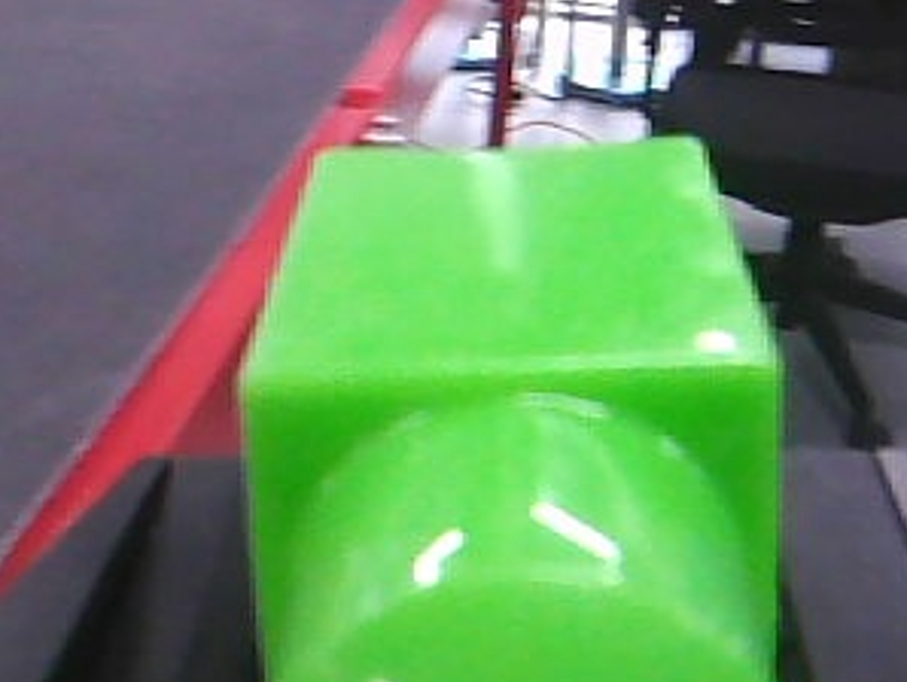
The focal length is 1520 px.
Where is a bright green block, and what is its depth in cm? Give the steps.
Position in the image: (512, 372)
Edge pixels: (252, 537), (776, 529)
Apparent size = √((776 − 252)² + (537 − 529)²) = 524 px
Physical size ≈ 3.1 cm
Depth = focal length × physical size ÷ apparent size = 1520 × 3.1 ÷ 524 = 9.0 cm
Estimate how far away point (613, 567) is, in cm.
8.0
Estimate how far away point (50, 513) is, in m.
0.604
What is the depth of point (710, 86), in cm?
230.4
